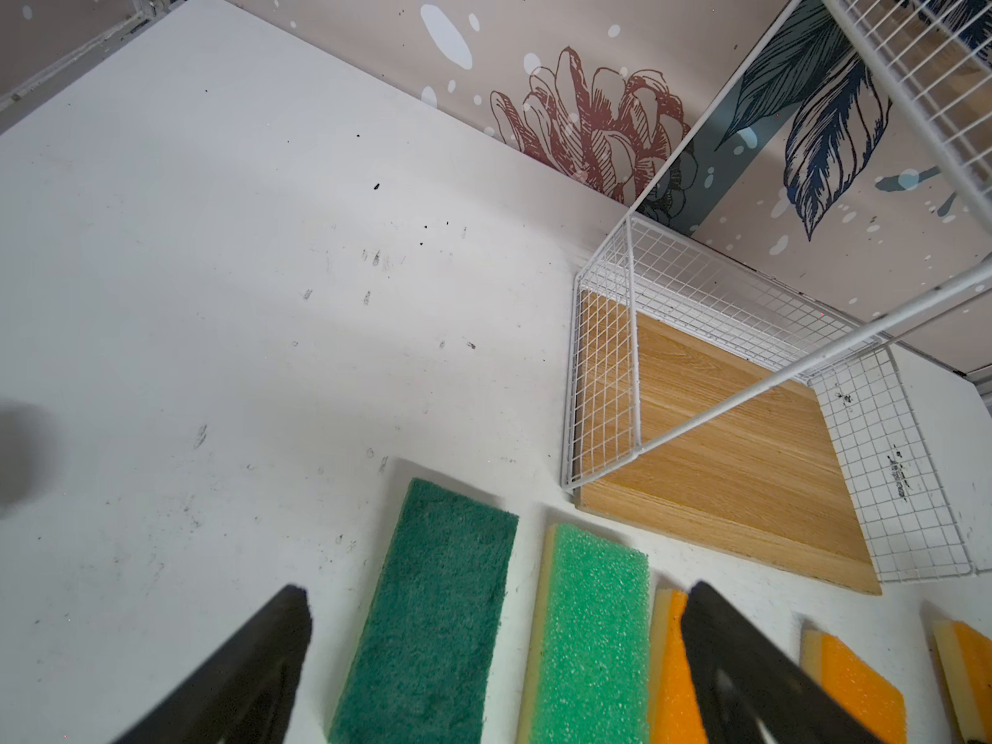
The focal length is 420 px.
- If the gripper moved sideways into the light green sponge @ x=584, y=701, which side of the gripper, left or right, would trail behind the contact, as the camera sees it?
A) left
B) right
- A)
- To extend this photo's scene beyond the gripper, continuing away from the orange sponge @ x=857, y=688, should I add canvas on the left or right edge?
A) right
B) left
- B)
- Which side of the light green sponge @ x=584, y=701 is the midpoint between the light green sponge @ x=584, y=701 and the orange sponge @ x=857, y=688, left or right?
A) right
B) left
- A)
